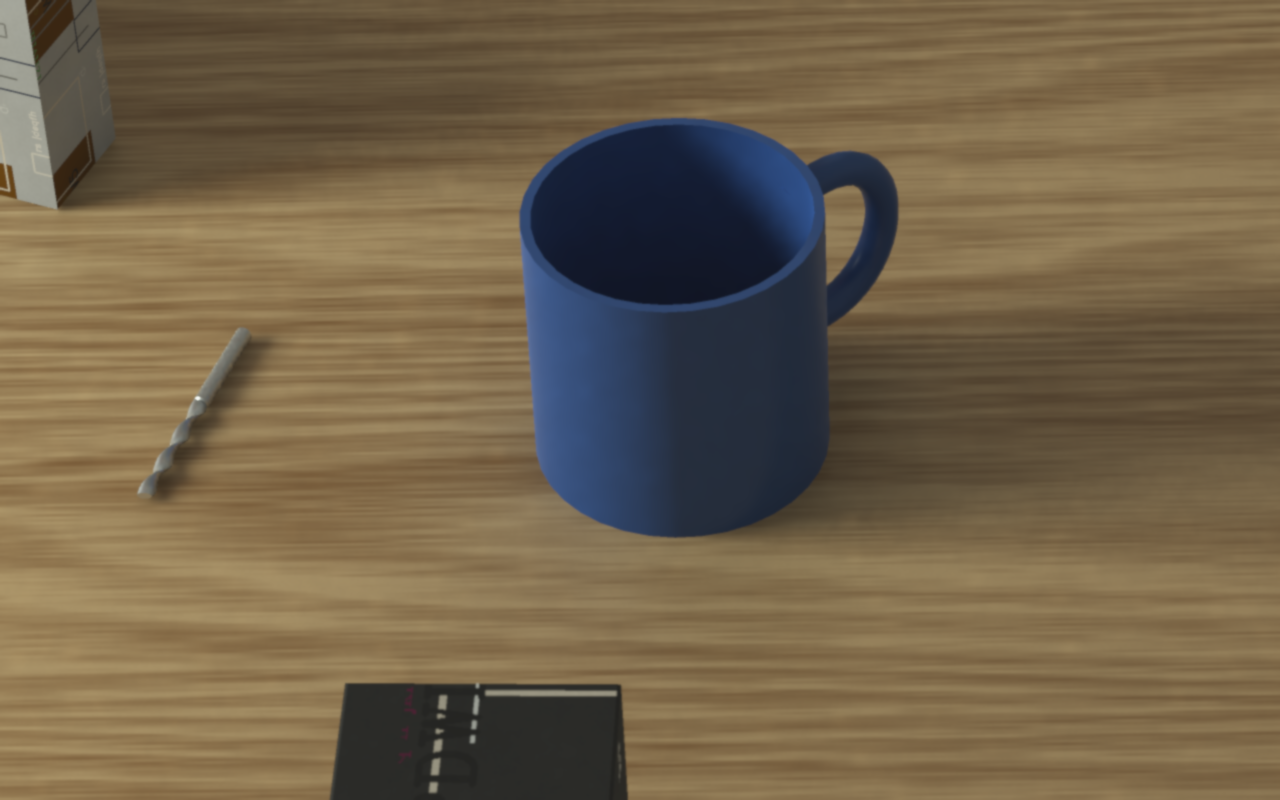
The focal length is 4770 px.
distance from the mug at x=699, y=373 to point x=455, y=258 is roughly sixteen centimetres
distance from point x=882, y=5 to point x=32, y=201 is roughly twenty-eight centimetres
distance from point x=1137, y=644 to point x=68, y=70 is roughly thirty-eight centimetres
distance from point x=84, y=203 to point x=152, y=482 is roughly fourteen centimetres
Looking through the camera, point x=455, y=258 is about one hundred forty-three centimetres away.
